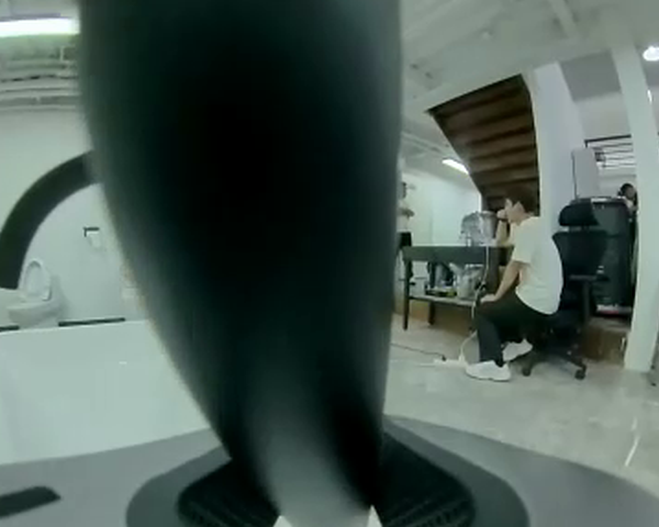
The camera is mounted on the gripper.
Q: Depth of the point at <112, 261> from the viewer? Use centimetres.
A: about 264.9 cm
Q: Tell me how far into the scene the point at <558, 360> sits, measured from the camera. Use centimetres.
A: about 172.0 cm
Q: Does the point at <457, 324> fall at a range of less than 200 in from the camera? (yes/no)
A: yes
